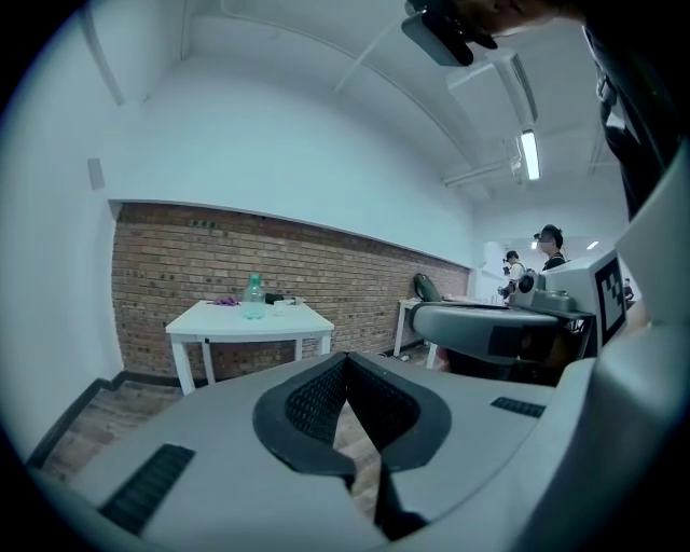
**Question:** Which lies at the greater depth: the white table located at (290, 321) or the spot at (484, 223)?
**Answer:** spot at (484, 223)

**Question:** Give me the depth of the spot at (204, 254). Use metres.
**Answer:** 0.991

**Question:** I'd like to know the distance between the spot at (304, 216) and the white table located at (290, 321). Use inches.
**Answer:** 32.1

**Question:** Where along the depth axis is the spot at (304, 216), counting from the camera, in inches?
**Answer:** 48.5

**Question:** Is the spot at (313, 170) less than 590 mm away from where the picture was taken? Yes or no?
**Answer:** no

